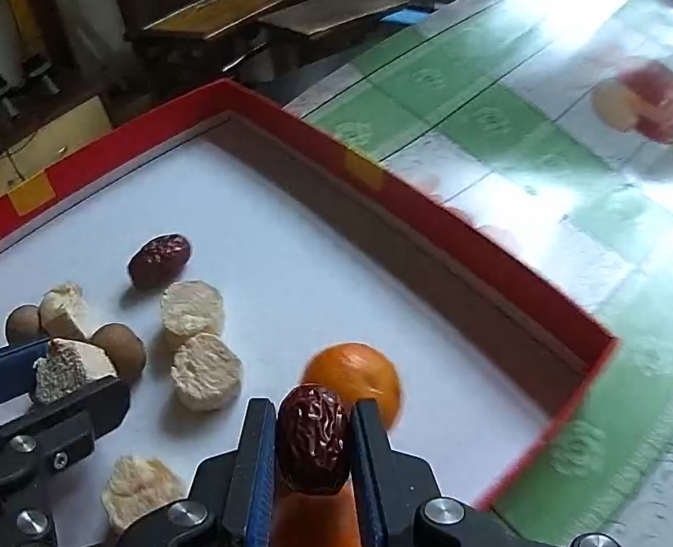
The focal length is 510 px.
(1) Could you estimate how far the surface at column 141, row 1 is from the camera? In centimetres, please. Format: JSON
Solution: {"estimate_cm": 138.6}
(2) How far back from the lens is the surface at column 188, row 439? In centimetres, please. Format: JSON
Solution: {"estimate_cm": 16.6}
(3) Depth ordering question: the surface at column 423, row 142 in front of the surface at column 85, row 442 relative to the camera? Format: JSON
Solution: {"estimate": false}
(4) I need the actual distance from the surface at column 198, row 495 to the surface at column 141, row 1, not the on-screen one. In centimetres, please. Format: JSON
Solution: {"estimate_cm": 170.9}
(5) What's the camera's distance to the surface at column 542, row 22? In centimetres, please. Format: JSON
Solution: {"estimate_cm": 32.1}
